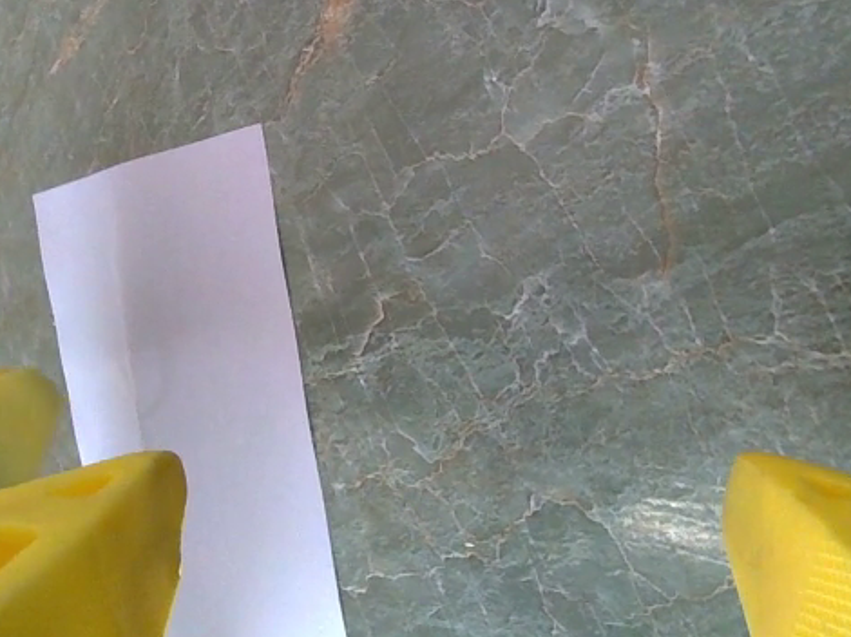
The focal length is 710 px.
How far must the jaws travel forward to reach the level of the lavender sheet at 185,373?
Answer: 13.4 centimeters
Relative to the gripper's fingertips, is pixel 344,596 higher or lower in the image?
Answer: Lower
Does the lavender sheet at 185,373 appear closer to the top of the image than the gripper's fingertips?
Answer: Yes
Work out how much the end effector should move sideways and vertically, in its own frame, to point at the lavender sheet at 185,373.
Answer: Left: 9.6 centimeters; down: 8.6 centimeters
